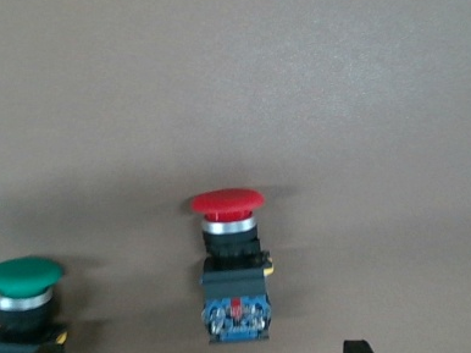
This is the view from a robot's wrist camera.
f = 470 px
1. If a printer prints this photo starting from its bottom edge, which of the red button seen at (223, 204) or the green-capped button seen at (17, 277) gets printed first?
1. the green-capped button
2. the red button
1
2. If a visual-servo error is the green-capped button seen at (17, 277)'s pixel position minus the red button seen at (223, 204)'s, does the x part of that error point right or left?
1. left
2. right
1
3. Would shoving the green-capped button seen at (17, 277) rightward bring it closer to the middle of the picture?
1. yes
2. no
1
